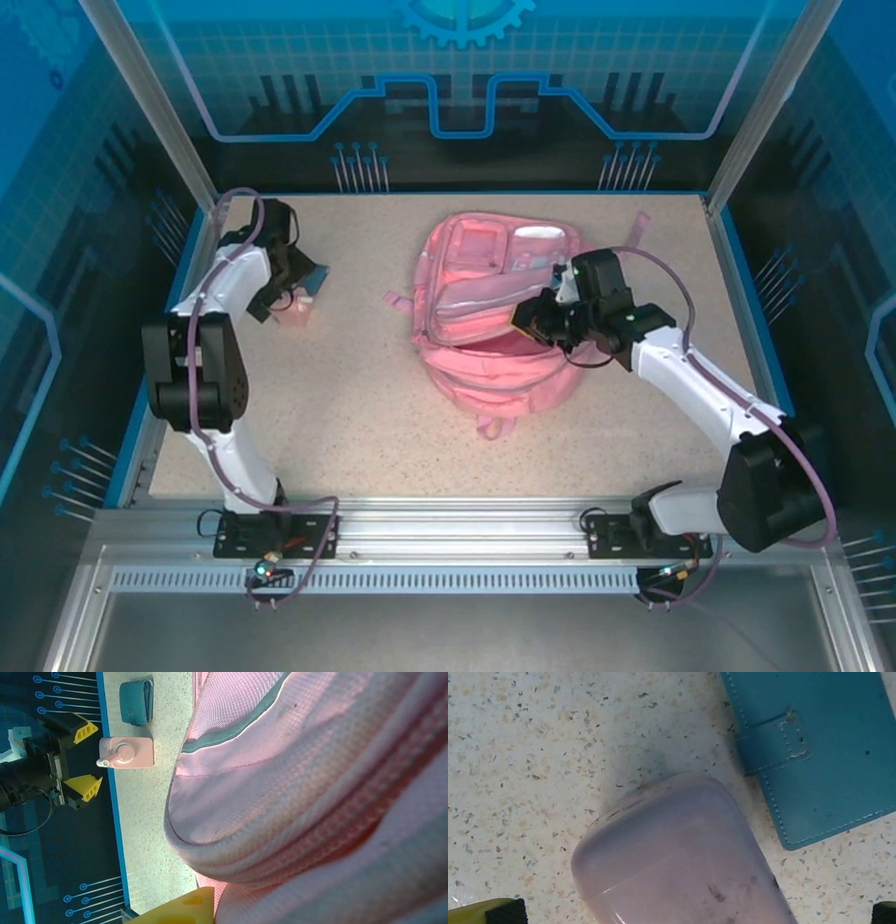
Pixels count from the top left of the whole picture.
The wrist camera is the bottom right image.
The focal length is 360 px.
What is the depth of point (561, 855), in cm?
17.2
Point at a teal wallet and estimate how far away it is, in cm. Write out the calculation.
Position in the image: (815, 718)
Edge pixels: (734, 750), (888, 699)
Apparent size = sqrt((888 - 734)**2 + (750 - 699)**2) = 162 px
Actual size ~ 7.8 cm
Depth = focal length * actual size / apparent size = 360 * 7.8 / 162 = 17.3 cm
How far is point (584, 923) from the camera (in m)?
0.175
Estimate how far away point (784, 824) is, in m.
0.172
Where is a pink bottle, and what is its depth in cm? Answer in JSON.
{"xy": [685, 889], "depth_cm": 9.9}
